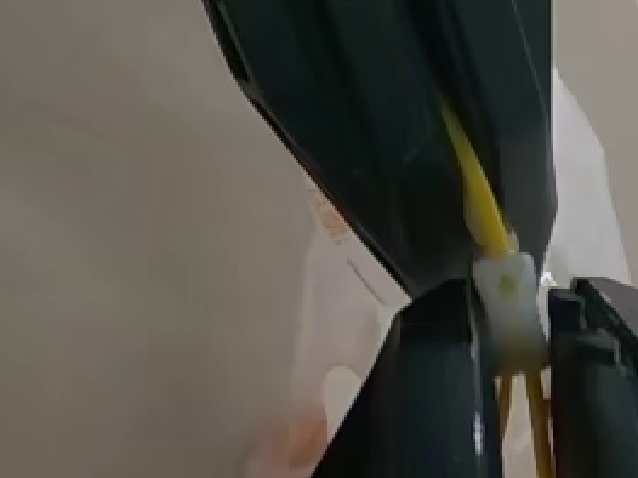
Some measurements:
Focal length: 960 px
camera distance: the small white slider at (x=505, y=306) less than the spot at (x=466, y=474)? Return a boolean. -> False
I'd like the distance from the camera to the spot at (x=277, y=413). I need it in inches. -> 7.8 inches.
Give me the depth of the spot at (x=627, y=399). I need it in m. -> 0.070 metres.
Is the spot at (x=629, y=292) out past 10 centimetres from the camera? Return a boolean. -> False
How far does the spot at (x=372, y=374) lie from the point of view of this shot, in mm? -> 78 millimetres.
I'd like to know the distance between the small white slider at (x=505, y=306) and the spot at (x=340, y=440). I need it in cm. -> 2.4 centimetres.
